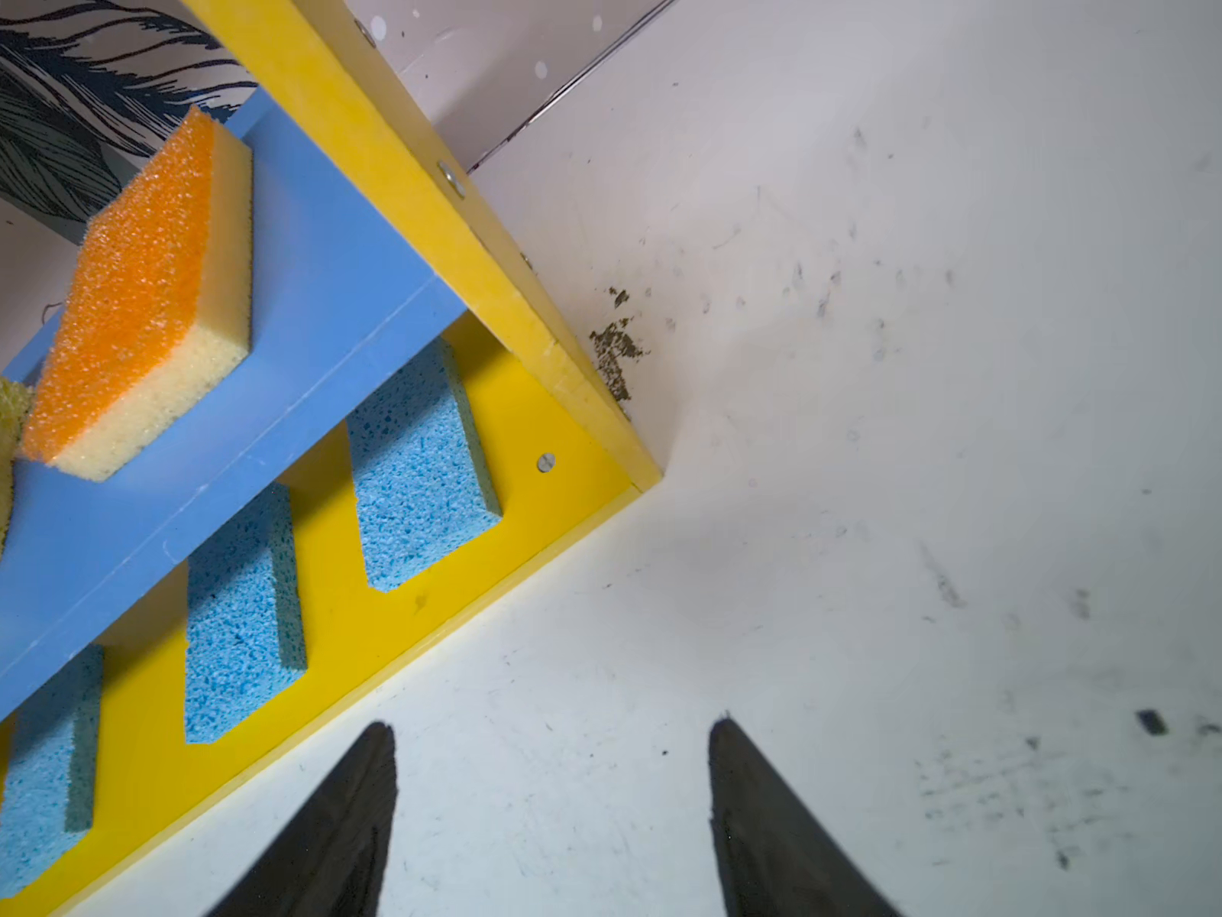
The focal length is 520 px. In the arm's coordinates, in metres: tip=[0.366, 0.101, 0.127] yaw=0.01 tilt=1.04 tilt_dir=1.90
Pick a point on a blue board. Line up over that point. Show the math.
Blue board: at (351, 303)
Where the gripper would land: (698, 743)
Offset right in the image: about -0.038 m
Offset up in the image: about 0.092 m
Image right, in the arm's axes = (cos(yaw), sin(yaw)) = (cos(0.01), sin(0.01)) = (1.000, 0.010)
Image up, in the arm's axes = (-sin(yaw), cos(yaw)) = (-0.010, 1.000)
Move = offset right * image right + offset up * image up = -0.038 * (1.000, 0.010) + 0.092 * (-0.010, 1.000) = (-0.039, 0.092) m
Target = tip + move = (0.366, 0.101) + (-0.039, 0.092) = (0.327, 0.193) m
Length of the move = sqrt((-0.039)^2 + 0.092^2) = 0.100 m
Lined up before the move (within 0.02 m)? 0.100 >= 0.02, so no
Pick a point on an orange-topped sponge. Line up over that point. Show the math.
Orange-topped sponge: at (153, 326)
Where the gripper would land: (698, 743)
Offset right in the image: about -0.084 m
Offset up in the image: about 0.088 m
Image right, in the arm's axes = (cos(yaw), sin(yaw)) = (cos(0.01), sin(0.01)) = (1.000, 0.010)
Image up, in the arm's axes = (-sin(yaw), cos(yaw)) = (-0.010, 1.000)
Move = offset right * image right + offset up * image up = -0.084 * (1.000, 0.010) + 0.088 * (-0.010, 1.000) = (-0.085, 0.087) m
Target = tip + move = (0.366, 0.101) + (-0.085, 0.087) = (0.281, 0.188) m
Length of the move = sqrt((-0.085)^2 + 0.087^2) = 0.122 m
Lined up before the move (within 0.02 m)? 0.122 >= 0.02, so no
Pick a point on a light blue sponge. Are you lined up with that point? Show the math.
Light blue sponge: at (46, 816)
Where the gripper would land: (698, 743)
Offset right in the image: about -0.393 m
Offset up in the image: about -0.034 m
Image right, in the arm's axes = (cos(yaw), sin(yaw)) = (cos(0.01), sin(0.01)) = (1.000, 0.010)
Image up, in the arm's axes = (-sin(yaw), cos(yaw)) = (-0.010, 1.000)
Move = offset right * image right + offset up * image up = -0.393 * (1.000, 0.010) + (-0.034) * (-0.010, 1.000) = (-0.393, -0.038) m
Target = tip + move = (0.366, 0.101) + (-0.393, -0.038) = (-0.027, 0.063) m
Length of the move = sqrt((-0.393)^2 + (-0.038)^2) = 0.395 m
Lined up (within 0.02 m)? 0.395 >= 0.02, so no
